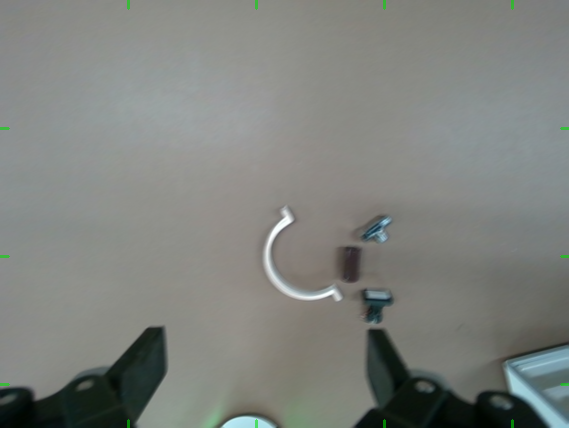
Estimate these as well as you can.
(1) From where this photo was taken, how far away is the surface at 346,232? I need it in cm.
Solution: approx. 63.6 cm
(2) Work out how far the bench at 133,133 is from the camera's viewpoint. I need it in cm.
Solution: approx. 61.6 cm
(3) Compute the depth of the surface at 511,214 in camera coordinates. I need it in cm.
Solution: approx. 62.0 cm
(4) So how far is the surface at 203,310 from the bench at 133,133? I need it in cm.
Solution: approx. 35.5 cm
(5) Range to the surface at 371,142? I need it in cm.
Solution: approx. 60.5 cm
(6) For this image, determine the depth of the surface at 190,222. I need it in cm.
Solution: approx. 64.3 cm
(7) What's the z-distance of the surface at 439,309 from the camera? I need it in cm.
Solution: approx. 65.9 cm
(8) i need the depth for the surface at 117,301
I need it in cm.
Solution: approx. 67.8 cm
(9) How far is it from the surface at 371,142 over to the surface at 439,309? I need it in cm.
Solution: approx. 34.5 cm
